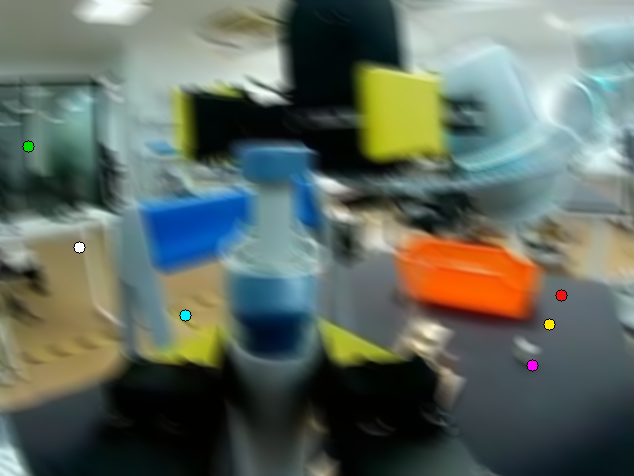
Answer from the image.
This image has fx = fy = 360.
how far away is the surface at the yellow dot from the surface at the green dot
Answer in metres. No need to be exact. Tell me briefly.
Roughly 6.0 m.

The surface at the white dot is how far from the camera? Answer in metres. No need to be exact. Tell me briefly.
Around 3.5 m.

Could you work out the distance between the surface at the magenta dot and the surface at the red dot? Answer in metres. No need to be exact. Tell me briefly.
approx 0.3 m

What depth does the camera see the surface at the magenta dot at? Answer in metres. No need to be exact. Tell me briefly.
Looks like 0.5 m.

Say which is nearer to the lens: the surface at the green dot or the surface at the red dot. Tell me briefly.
That's the surface at the red dot.

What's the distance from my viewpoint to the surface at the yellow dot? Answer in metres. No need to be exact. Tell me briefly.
That's 0.6 m.

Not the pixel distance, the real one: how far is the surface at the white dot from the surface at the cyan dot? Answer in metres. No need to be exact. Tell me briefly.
About 2.3 m, straight-line.

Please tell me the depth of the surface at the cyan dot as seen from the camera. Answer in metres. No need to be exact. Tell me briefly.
About 2.2 m.

